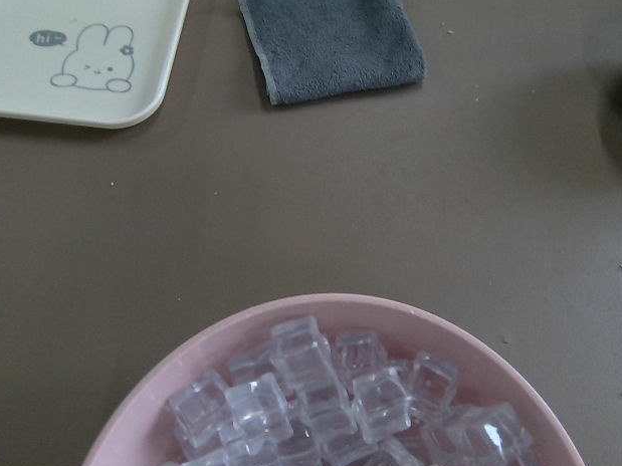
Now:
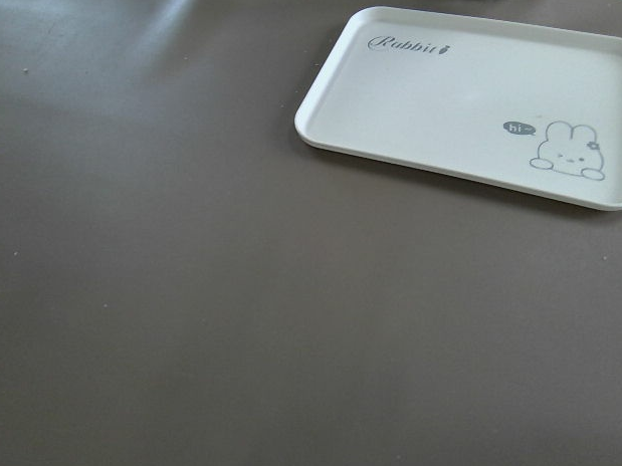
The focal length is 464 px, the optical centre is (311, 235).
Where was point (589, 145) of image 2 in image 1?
[122, 50]
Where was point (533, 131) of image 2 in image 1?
[63, 39]
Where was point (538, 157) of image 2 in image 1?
[61, 72]
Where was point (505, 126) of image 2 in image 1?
[32, 37]
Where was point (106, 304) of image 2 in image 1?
out of view
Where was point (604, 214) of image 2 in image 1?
[119, 132]
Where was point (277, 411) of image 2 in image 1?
out of view
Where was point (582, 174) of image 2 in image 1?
[107, 87]
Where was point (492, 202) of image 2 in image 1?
out of view
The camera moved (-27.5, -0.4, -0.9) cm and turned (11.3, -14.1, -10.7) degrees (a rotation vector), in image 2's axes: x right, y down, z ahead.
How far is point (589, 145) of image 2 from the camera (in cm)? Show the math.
Match in image 1: (122, 50)
Lens distortion: small
Corrected for the turn = (122, 50) rotated by (-11.3, 14.1, 10.7) degrees = (277, 139)
Disparity in x = 277 - 589 = -312 px
Pixels from centre = 277 - 311 = -34 px
Depth = (focal length · move right - pixels from centre · move ahead) / disparity = (464 · (-27.5) - (-34) · (-0.9)) / (-312) = (-12760 - 30.6) / (-312) = -12790.6 / (-312) = 41.0 cm
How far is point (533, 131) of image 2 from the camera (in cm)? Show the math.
Match in image 1: (63, 39)
Lens distortion: small
Corrected for the turn = (63, 39) rotated by (-11.3, 14.1, 10.7) degrees = (231, 125)
Disparity in x = 231 - 533 = -302 px
Pixels from centre = 231 - 311 = -80 px
Depth = (focal length · move right - pixels from centre · move ahead) / disparity = (464 · (-27.5) - (-80) · (-0.9)) / (-302) = (-12760 - 72) / (-302) = -12832 / (-302) = 42.5 cm
